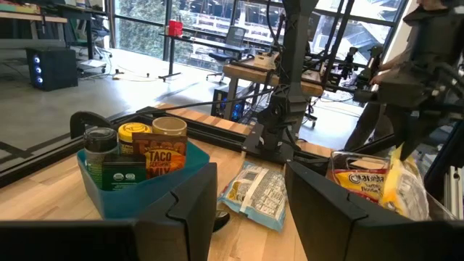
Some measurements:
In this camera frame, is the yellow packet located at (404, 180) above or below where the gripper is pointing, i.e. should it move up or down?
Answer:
The gripper should go down.
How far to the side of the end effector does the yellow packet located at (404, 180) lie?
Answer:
Something like 9.0 in right.
